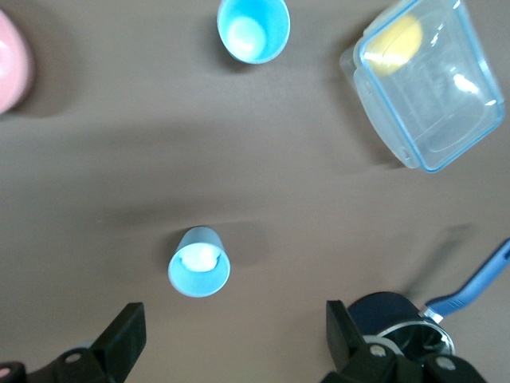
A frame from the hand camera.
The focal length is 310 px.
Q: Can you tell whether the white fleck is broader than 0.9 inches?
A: yes
